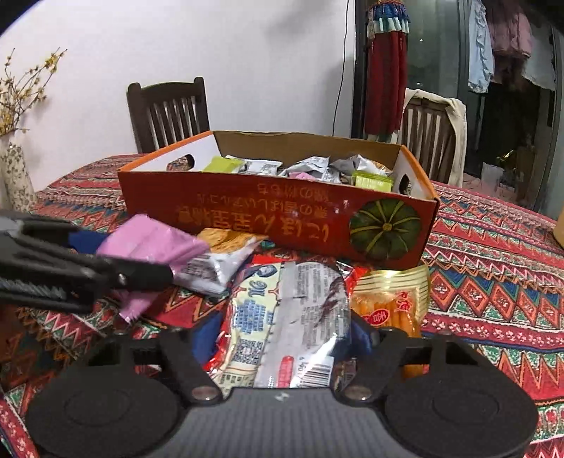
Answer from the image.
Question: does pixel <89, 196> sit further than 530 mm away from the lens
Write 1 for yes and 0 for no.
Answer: 0

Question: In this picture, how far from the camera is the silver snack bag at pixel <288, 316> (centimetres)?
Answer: That's 11.9 cm.

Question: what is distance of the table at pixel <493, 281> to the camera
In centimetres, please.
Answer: Close to 19.4 cm.

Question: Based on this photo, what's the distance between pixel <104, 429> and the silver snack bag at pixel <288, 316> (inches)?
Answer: ~3.7 in

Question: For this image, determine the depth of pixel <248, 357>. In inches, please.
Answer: Depth: 4.1 in.

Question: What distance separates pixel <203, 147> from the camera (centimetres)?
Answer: The depth is 38.6 cm.

